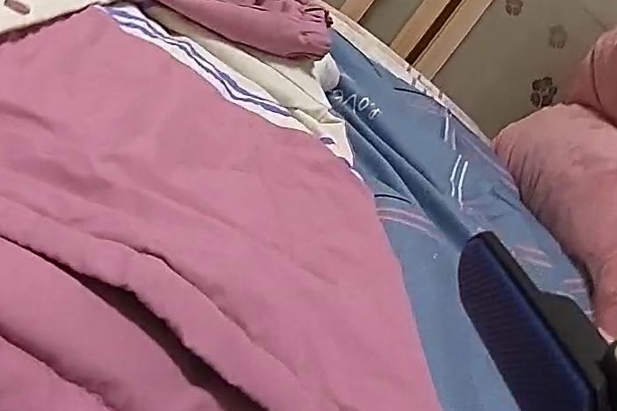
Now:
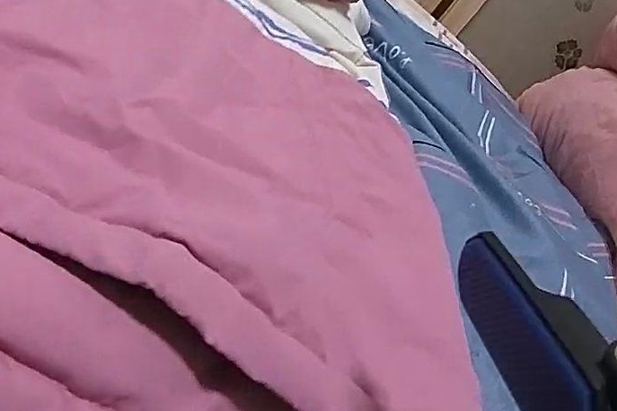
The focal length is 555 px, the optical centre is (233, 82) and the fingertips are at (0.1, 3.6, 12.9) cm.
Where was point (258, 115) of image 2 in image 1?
[220, 176]
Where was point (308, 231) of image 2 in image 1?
[275, 269]
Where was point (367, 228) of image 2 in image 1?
[330, 275]
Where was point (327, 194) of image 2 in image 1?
[289, 245]
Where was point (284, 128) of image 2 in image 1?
[245, 187]
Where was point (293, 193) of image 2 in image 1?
[258, 240]
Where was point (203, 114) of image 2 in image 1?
[169, 172]
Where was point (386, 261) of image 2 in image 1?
[349, 304]
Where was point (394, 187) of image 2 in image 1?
[356, 239]
